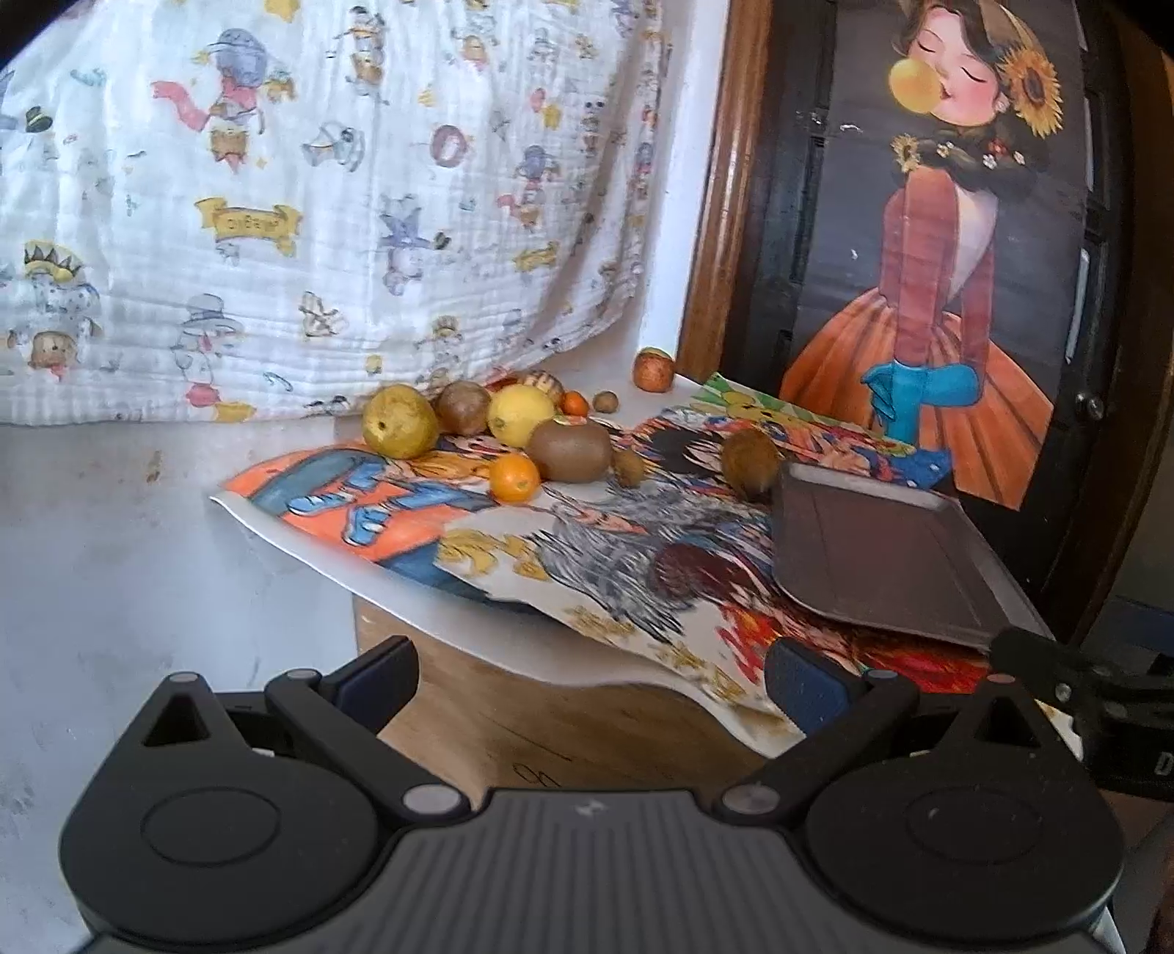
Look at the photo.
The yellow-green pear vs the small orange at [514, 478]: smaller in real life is the small orange.
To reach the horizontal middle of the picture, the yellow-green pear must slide right.
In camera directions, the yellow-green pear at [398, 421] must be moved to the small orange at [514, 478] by 8.5 cm to the right, 4.1 cm down and 1.8 cm back.
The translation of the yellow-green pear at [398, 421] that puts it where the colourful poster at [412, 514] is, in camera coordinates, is 3.2 cm to the right, 6.3 cm down and 6.1 cm back.
